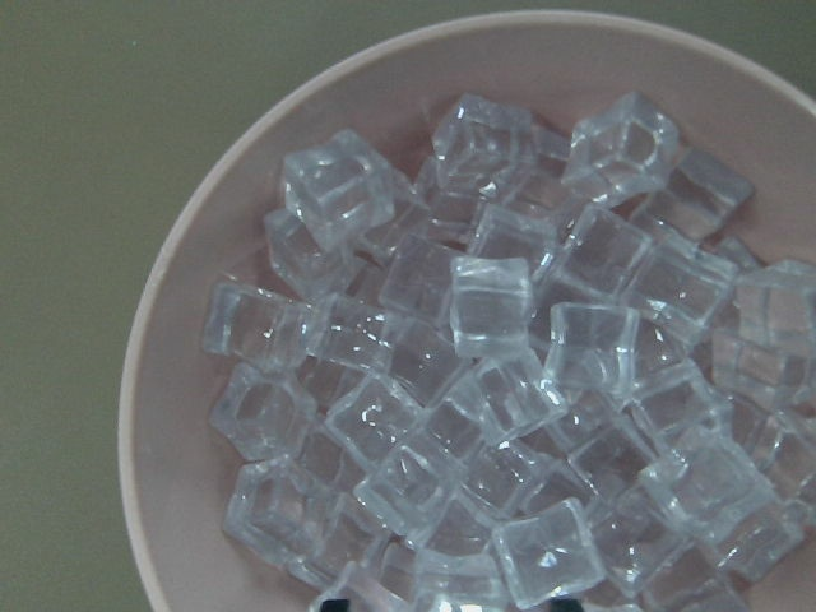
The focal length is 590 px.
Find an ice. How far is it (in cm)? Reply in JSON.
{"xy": [338, 184], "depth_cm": 16.2}
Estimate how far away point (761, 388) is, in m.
0.170
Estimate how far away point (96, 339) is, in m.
0.238
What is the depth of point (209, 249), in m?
0.153
